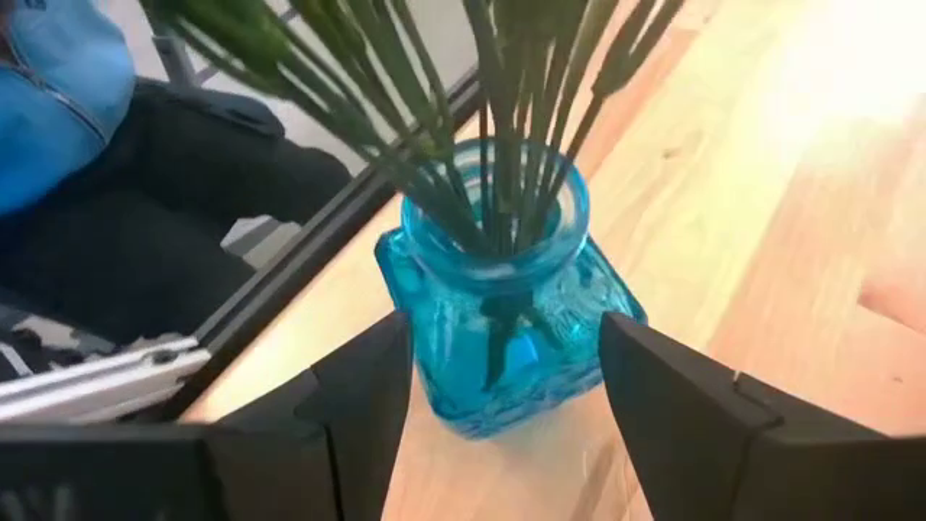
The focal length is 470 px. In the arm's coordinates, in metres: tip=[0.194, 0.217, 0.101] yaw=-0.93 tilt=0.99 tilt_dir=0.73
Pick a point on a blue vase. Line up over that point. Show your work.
Blue vase: pixel (502, 313)
Going straight down, the gripper lands at: (509, 371)
Gap right in the picture ~ -0.001 m
Gap up in the picture ~ 0.012 m
Picture right, in the arm's axes = (cos(yaw), sin(yaw)) = (cos(-0.93), sin(-0.93)) = (0.598, -0.802)
Picture up, in the arm's axes = (-sin(yaw), cos(yaw)) = (0.802, 0.598)
Move = gap right * picture right + gap up * picture up = -0.001 * (0.598, -0.802) + 0.012 * (0.802, 0.598) = (0.009, 0.008) m
New position = tip + move = (0.194, 0.217) + (0.009, 0.008) = (0.203, 0.225) m
Length of the move = sqrt(0.009**2 + 0.008**2) = 0.012 m
Lined up already (within 0.02 m)? 0.012 < 0.02, so yes
